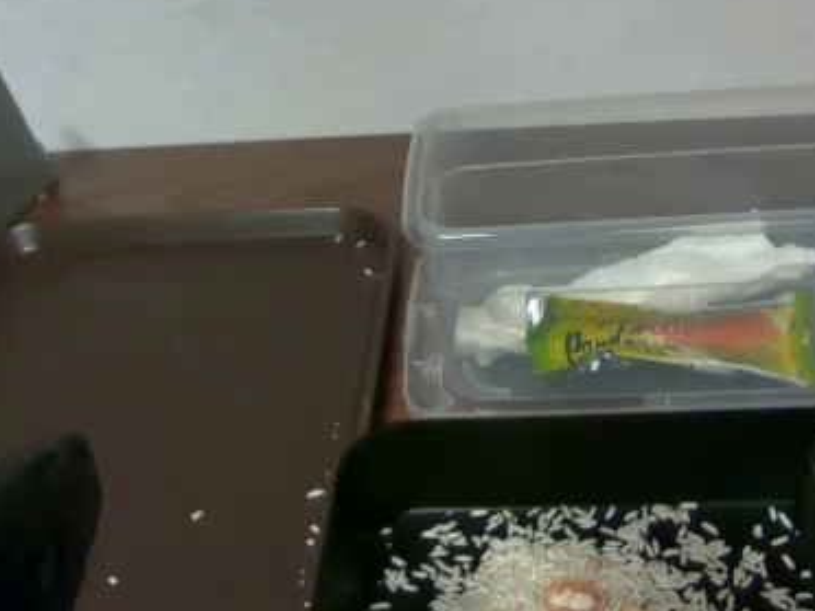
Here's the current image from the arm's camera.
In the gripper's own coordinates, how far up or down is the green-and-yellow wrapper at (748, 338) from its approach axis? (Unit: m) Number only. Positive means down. 0.110
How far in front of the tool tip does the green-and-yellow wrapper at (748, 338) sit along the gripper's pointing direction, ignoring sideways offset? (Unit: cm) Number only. 21.0
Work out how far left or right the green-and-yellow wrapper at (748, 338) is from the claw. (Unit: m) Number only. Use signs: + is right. 0.143
